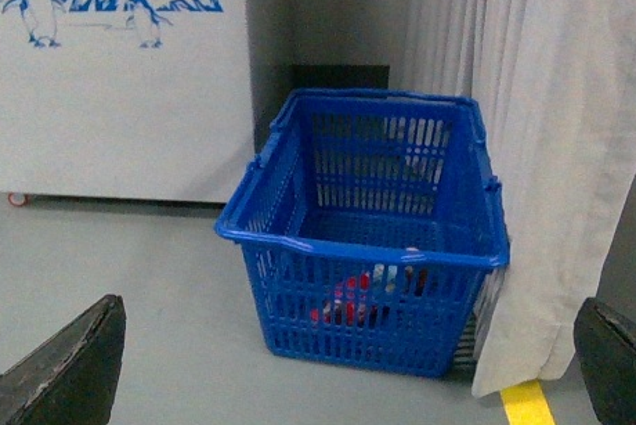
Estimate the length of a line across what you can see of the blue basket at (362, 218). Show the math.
Physical size ≈ 31.3 cm
Edge pixels: (221, 214), (507, 243)
Size in pixels = √((507 − 221)² + (243 − 214)²) = 287 px
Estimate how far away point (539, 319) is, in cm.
60.0
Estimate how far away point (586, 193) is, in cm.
51.1
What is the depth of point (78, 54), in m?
0.832
